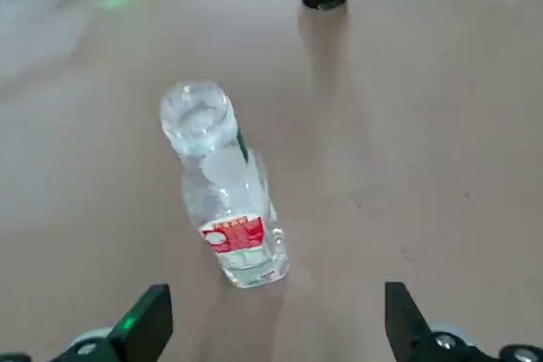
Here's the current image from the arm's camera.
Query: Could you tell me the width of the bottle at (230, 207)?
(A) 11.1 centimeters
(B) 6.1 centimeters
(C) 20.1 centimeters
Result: (B) 6.1 centimeters
